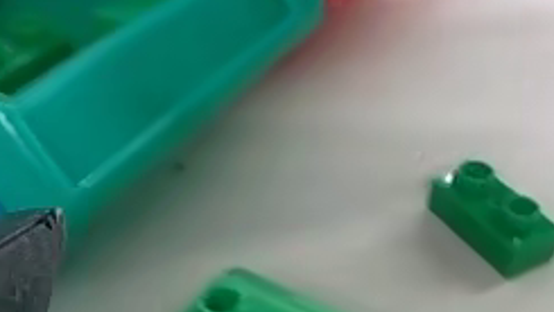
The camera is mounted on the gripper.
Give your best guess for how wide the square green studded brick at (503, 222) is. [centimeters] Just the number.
1.7
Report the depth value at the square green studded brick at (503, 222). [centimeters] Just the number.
20.7
